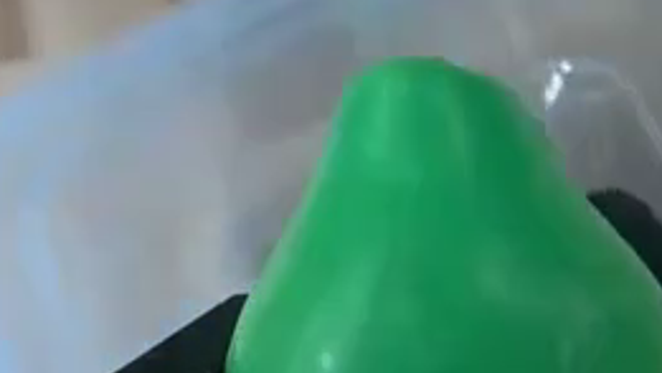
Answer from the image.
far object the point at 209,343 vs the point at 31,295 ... The point at 31,295
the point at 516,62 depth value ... 20.8 cm
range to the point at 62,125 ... 24.0 cm
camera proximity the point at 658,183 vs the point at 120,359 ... The point at 658,183
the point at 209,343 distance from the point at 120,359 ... 15.0 cm
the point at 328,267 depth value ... 7.8 cm
